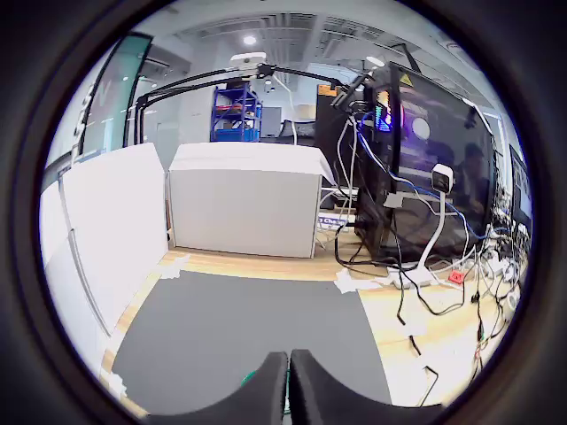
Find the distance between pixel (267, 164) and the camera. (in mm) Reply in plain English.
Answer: Pixel (267, 164) sits 502 millimeters from the camera.
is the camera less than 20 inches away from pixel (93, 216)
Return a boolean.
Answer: true
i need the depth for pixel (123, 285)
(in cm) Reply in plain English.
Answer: The camera sees pixel (123, 285) at a depth of 32.6 centimeters.
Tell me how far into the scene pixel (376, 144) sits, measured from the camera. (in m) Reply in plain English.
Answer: From where the picture was taken, pixel (376, 144) is about 0.529 meters away.
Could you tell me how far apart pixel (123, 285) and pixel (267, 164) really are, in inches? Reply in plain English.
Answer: The 3D distance between pixel (123, 285) and pixel (267, 164) comes to 15.1 inches.
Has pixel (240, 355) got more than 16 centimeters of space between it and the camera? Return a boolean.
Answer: true
